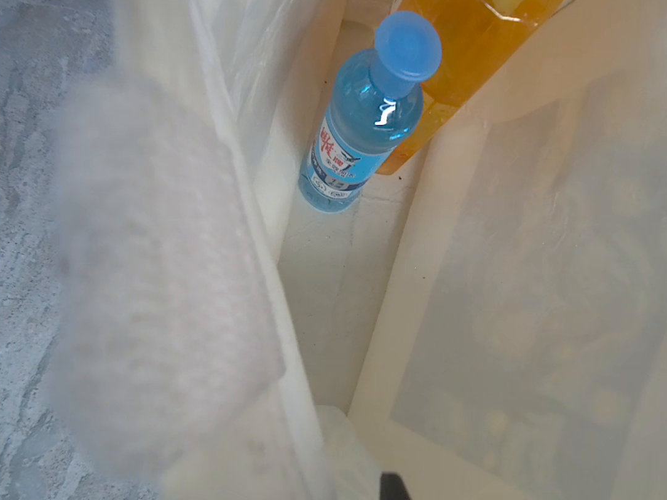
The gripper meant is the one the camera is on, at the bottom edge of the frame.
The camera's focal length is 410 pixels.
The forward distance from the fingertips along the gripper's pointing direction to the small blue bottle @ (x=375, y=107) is 15 cm.
